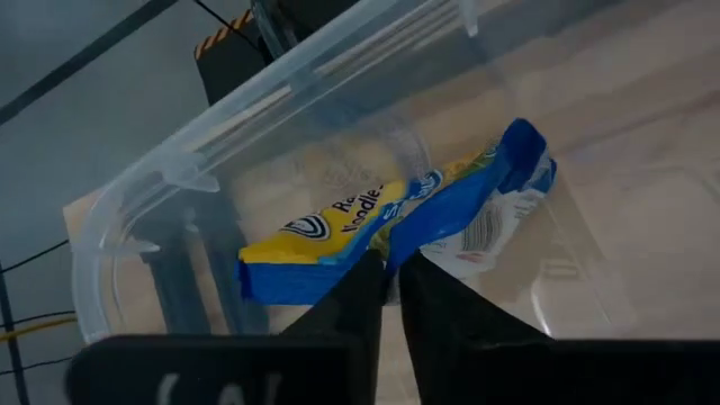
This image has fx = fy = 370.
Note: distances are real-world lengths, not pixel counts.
Measure how far point (33, 28) and point (530, 48) are from each other.
=> roughly 85.0 in
Measure how far point (691, 33) and point (633, 158) are from each other.
=> roughly 2.5 in
Measure how far point (65, 33) and point (396, 141) are from each other.
=> roughly 75.6 in
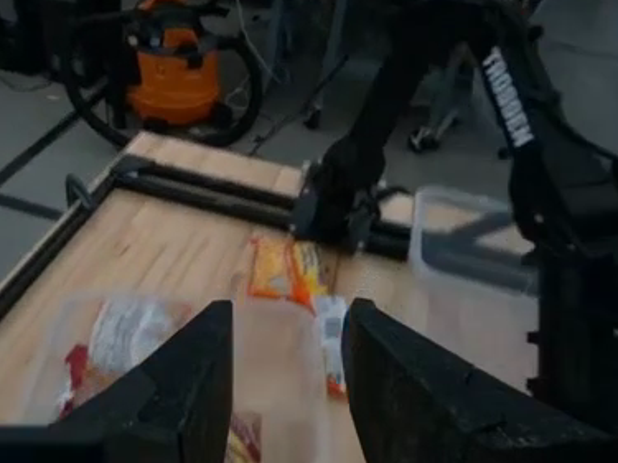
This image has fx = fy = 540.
Measure how far point (79, 56) and point (612, 55) are from each other.
=> roughly 166.4 in
Measure how far point (28, 180) and point (287, 280) are from each other.
=> roughly 78.5 in
Measure how far point (154, 358) and point (608, 358) are from each other.
=> roughly 17.9 in
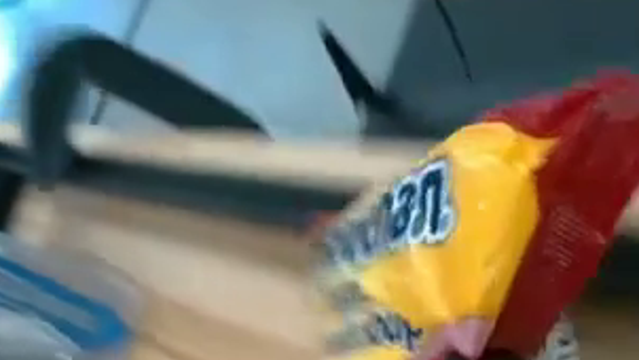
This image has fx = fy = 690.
Measure how far point (5, 193) and point (238, 344) are from each other.
=> roughly 9.8 in
Measure how far point (72, 162) and point (81, 92) are from each other.
=> roughly 1.6 in
Measure how far point (339, 210) and point (585, 204) are from each other.
=> roughly 6.3 in
